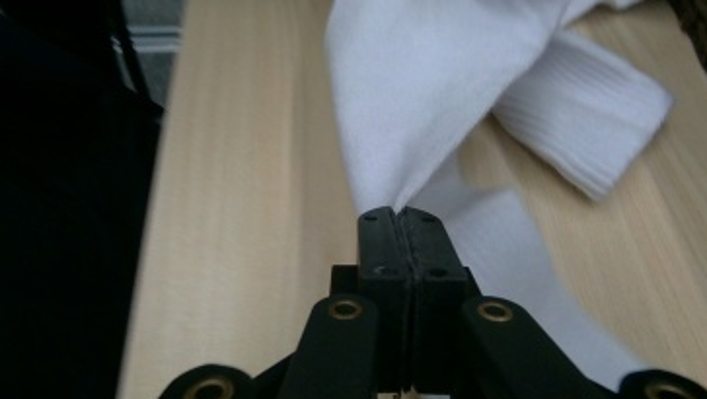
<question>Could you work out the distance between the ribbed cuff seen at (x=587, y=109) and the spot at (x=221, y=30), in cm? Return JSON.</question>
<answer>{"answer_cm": 17.7}</answer>
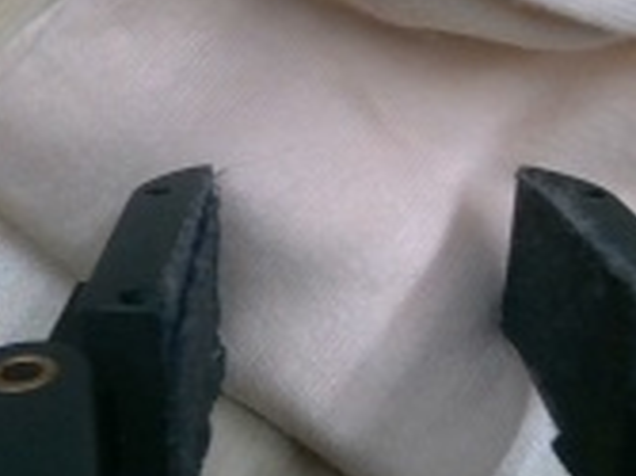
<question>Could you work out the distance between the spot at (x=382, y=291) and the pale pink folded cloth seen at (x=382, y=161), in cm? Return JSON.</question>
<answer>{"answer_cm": 1.6}</answer>
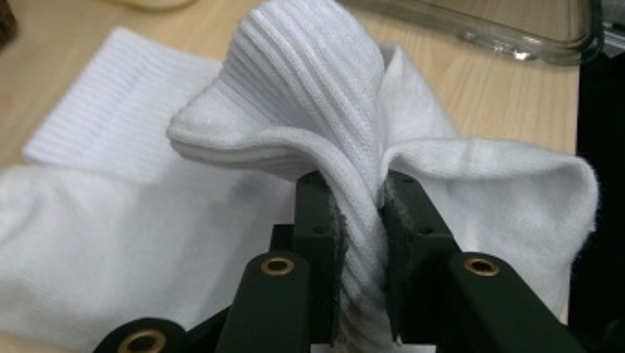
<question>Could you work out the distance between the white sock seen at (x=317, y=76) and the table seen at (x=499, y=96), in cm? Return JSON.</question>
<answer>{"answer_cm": 13.1}</answer>
